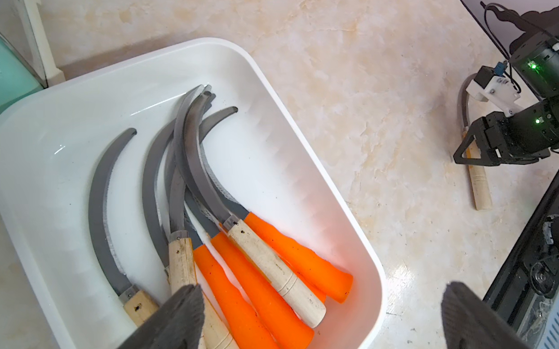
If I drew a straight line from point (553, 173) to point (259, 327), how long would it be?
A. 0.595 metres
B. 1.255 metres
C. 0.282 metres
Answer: A. 0.595 metres
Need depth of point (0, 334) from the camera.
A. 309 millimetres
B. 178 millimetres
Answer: A. 309 millimetres
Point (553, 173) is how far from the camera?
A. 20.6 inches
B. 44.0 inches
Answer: A. 20.6 inches
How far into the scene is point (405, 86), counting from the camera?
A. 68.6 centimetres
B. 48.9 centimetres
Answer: B. 48.9 centimetres
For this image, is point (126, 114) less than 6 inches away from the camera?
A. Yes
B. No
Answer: B. No
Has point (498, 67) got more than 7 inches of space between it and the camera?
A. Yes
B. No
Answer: A. Yes
